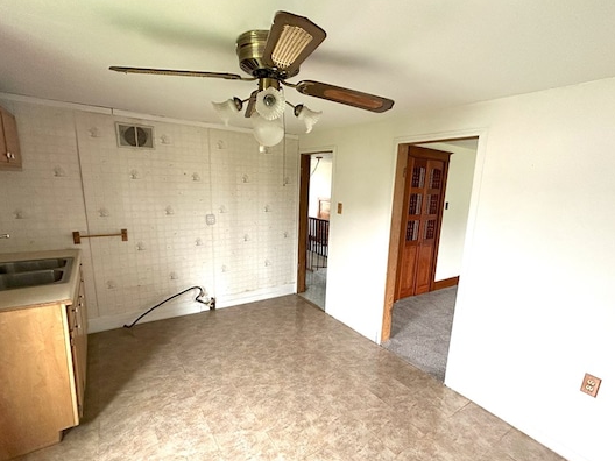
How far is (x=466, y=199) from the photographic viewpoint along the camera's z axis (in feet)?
15.4

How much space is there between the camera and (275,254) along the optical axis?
4.19 metres

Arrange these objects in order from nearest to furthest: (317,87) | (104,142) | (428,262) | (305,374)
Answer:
1. (317,87)
2. (305,374)
3. (104,142)
4. (428,262)

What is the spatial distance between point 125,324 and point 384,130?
3.42 meters

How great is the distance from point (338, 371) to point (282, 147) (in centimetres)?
278

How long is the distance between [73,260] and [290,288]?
2.60 metres

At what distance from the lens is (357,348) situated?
296cm

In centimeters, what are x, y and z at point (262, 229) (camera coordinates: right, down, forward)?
(-60, 1, 402)

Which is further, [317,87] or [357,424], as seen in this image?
[357,424]

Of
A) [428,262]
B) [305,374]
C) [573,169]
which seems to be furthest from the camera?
[428,262]

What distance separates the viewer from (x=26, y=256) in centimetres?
256

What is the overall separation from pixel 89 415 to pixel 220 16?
2.54 m

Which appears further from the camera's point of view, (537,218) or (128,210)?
(128,210)

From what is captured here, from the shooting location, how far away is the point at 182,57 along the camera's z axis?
1632 millimetres

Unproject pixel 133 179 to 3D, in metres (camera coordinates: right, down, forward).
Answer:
(-1.79, -0.51, 3.15)

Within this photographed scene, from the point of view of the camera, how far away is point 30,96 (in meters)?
2.62

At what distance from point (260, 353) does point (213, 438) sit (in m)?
1.00

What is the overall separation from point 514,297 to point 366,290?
1.44 metres

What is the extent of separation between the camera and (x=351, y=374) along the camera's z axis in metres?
2.53

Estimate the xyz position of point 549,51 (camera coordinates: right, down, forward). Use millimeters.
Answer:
(1088, -798, 1360)

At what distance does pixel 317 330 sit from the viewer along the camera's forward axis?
11.0 ft

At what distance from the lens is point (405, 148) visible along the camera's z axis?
9.22ft

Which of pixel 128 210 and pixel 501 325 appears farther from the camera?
pixel 128 210
